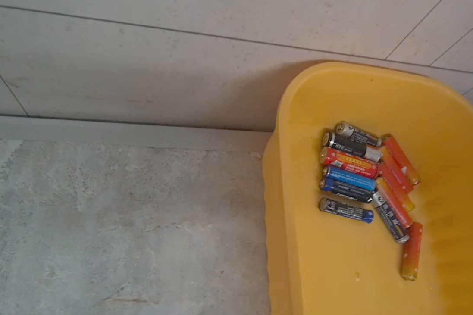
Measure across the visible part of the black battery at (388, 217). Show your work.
True size ~ 4.2 cm
Edge pixels: (373, 194), (405, 242)
Size in pixels = sqrt((405 - 373)**2 + (242 - 194)**2) = 58 px
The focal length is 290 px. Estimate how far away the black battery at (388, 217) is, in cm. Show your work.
Distance from the camera = focal length * true size / size in pixels = 290 * 4.2 / 58 = 21.0 cm
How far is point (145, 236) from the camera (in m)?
0.184
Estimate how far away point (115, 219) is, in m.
0.181
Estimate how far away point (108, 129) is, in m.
0.188
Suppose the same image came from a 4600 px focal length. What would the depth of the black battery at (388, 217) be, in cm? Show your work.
Distance from the camera = focal length * true size / size in pixels = 4600 * 4.2 / 58 = 333.1 cm
